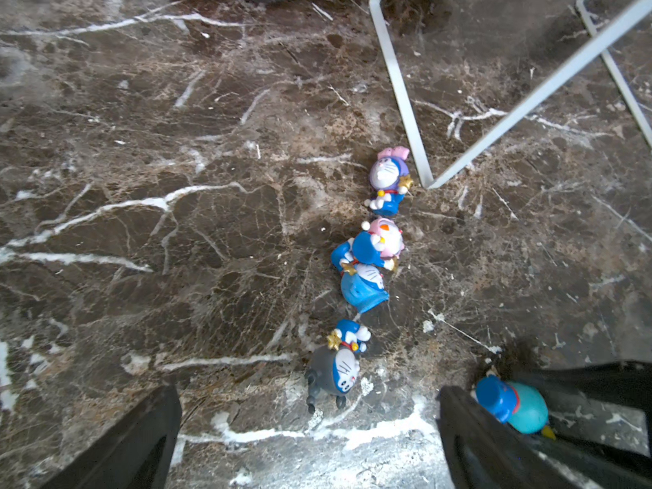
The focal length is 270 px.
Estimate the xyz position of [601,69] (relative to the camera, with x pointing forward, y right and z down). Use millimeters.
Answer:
(345, 322, -193)

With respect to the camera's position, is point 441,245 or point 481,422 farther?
point 441,245

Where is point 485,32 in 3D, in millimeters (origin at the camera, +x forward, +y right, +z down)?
(320, 178, -223)

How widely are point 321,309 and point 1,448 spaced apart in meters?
0.196

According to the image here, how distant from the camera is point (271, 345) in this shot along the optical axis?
18.4 cm

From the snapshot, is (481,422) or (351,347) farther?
(351,347)

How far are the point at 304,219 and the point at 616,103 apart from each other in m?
0.387

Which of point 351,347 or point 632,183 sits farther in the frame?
point 632,183

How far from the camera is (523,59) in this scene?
32.1 cm

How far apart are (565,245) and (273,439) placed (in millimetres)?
288

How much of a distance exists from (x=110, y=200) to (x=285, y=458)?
0.662 ft

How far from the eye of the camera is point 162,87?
217 millimetres

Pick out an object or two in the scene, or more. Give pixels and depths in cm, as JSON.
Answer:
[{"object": "grey-hatted figurine", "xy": [335, 367], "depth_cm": 16.3}, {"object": "purple-hatted figurine", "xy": [386, 178], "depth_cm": 21.1}]

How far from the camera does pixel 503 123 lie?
169mm

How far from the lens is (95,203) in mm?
182

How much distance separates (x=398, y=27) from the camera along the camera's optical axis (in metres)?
0.293

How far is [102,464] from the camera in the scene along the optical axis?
59 millimetres

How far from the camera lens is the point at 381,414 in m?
0.189
